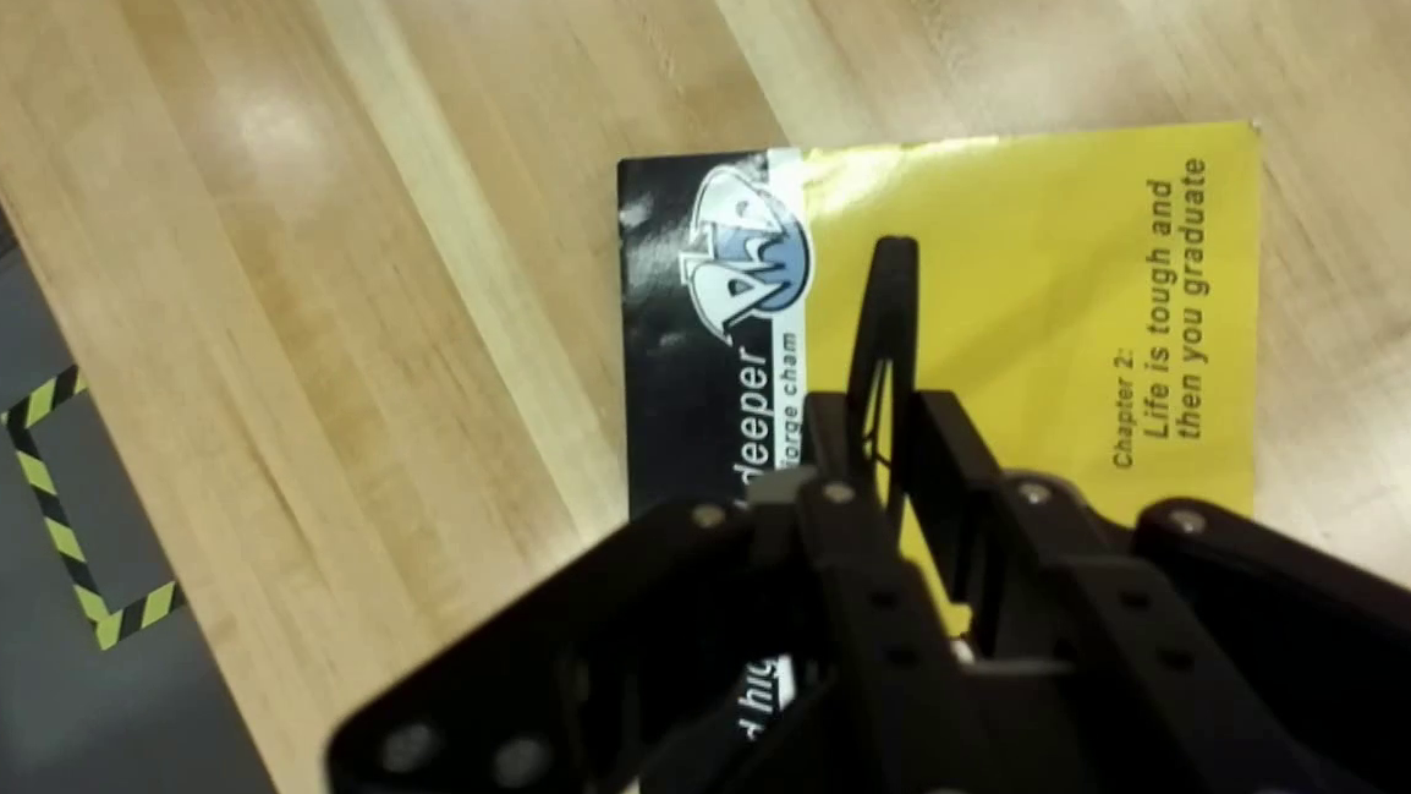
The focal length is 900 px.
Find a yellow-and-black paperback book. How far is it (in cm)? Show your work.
Location: (1086, 230)
Endpoints: (625, 344), (1256, 319)
Apparent size = sqrt((1256 - 625)^2 + (344 - 319)^2) = 631 px
Physical size ≈ 19.1 cm
Distance from the camera = focal length * physical size / apparent size = 900 * 19.1 / 631 = 27.2 cm
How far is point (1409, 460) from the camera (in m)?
0.259
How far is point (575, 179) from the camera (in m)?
0.317
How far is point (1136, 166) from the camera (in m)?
0.260
